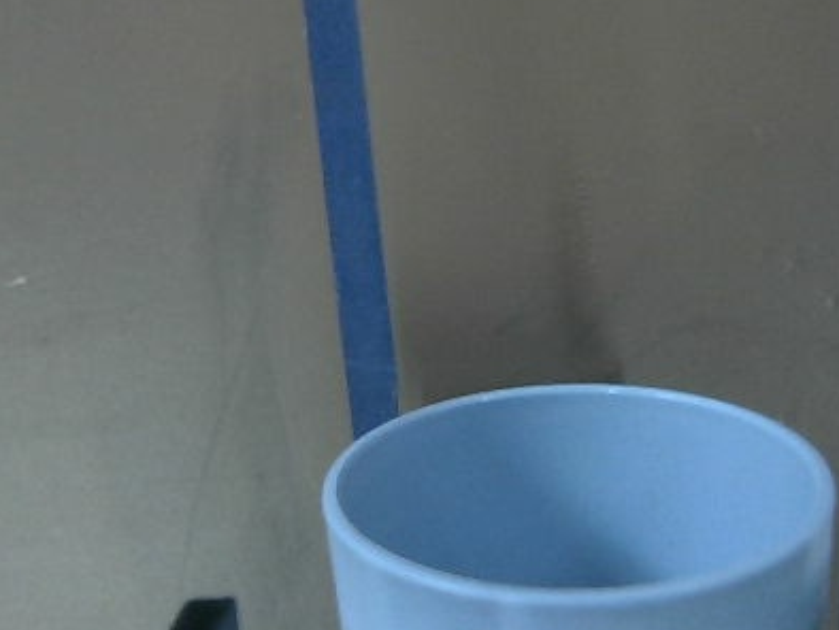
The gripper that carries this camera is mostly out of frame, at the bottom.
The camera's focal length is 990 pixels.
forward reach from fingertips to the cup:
2.3 cm
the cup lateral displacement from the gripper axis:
Right: 1.0 cm
